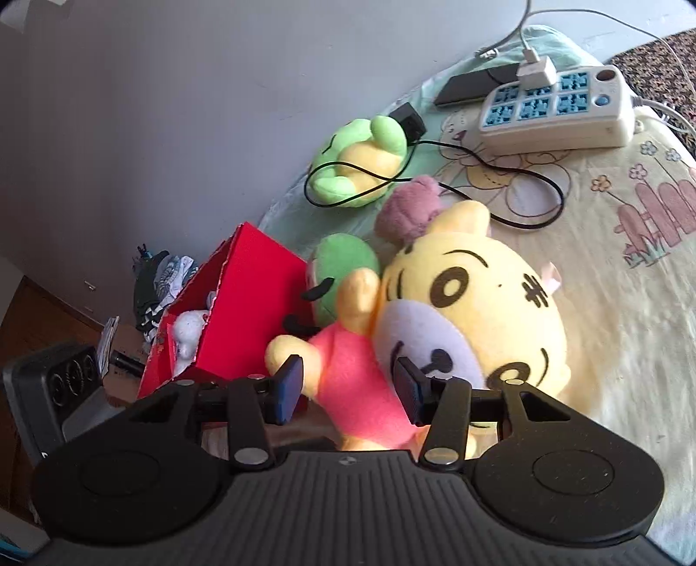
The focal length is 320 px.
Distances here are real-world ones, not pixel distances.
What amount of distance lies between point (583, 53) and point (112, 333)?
1.759 metres

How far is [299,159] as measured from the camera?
0.708 metres

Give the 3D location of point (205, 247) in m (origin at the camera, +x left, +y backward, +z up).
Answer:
(0.497, -1.039, 0.121)

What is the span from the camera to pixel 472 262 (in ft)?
0.498

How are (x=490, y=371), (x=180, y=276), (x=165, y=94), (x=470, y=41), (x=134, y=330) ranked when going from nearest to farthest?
(x=490, y=371)
(x=470, y=41)
(x=165, y=94)
(x=180, y=276)
(x=134, y=330)

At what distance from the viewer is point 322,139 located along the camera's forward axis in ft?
2.150

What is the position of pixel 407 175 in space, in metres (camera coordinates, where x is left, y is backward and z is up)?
(-0.075, -0.401, 0.138)

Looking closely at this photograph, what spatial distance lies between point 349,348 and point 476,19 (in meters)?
0.564

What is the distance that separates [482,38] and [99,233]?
1.454 m

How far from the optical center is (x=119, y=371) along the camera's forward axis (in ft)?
3.736

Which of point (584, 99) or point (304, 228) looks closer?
point (584, 99)

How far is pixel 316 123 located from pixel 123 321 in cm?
127.0

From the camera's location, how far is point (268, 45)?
18.93 inches

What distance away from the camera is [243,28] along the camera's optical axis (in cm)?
44.9

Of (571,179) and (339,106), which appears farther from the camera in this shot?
(339,106)

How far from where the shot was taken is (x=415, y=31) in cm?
43.2

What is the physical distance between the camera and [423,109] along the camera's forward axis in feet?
1.528
